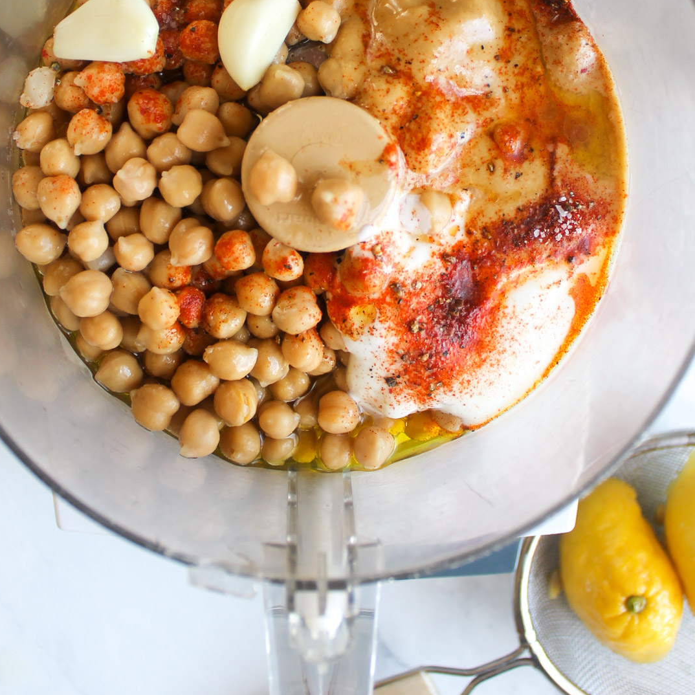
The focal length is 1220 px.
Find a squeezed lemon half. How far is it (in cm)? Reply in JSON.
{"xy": [620, 574], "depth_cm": 39.3}
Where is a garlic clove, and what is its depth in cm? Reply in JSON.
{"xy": [109, 28], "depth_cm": 33.3}
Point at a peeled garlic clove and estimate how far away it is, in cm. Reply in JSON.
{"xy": [255, 32], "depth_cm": 33.0}
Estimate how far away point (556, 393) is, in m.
0.36
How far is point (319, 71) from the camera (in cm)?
34.5
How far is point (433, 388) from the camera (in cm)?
34.5
